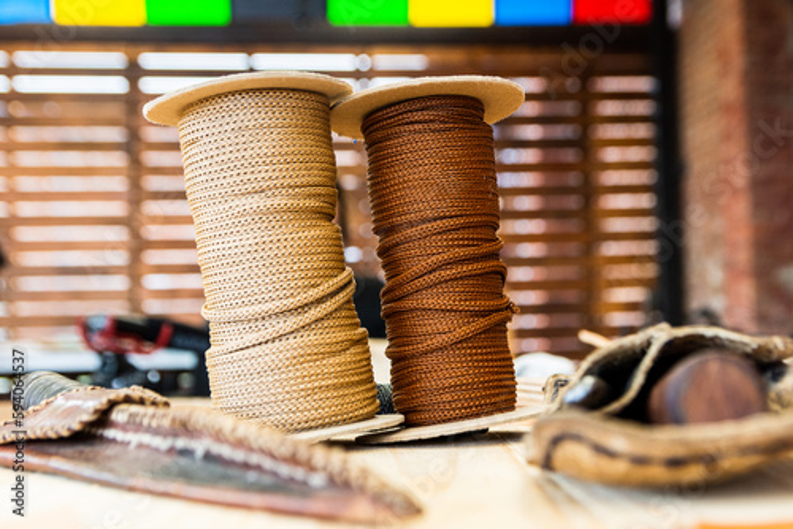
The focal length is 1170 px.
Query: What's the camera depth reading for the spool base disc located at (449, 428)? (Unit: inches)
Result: ~24.1 inches.
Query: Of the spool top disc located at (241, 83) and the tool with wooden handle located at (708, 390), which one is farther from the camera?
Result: The spool top disc.
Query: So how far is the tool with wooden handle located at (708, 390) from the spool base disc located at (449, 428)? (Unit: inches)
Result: ~7.1 inches.
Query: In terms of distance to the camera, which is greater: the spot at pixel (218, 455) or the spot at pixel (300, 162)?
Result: The spot at pixel (300, 162).
